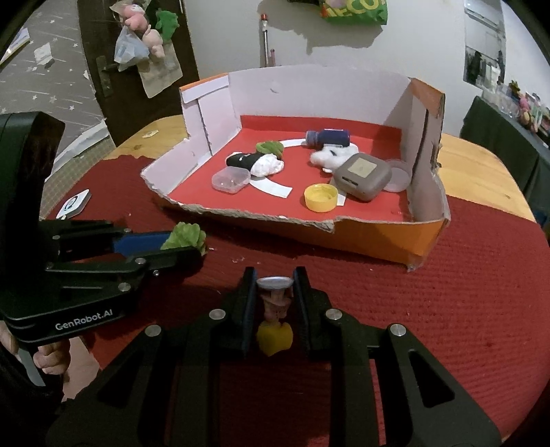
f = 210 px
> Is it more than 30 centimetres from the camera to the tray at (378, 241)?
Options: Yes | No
No
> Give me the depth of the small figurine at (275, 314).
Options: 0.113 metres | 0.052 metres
0.113 metres
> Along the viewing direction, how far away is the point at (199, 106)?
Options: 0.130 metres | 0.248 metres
0.248 metres
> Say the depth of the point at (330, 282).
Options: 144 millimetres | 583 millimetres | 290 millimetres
144 millimetres
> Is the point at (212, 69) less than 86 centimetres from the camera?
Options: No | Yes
No
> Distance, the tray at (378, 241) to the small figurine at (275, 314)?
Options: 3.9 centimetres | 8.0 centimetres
8.0 centimetres
